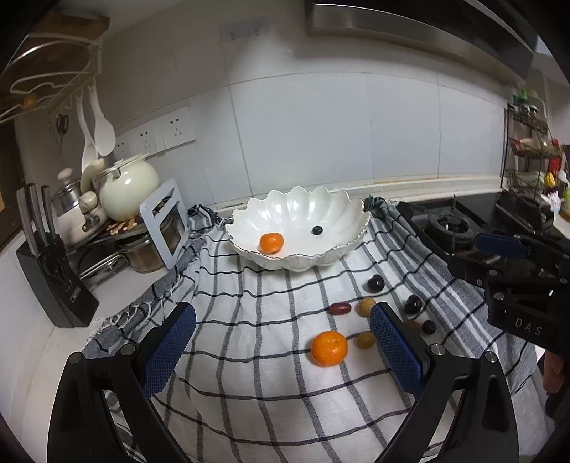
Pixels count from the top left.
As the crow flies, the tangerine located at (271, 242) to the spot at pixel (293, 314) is 147 mm.
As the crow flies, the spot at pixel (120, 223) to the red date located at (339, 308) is 482 mm.
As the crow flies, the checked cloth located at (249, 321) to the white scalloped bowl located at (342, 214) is 307 mm.
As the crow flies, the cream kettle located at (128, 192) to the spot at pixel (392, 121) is 655 mm.
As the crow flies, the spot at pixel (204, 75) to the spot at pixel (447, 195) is 774 mm.
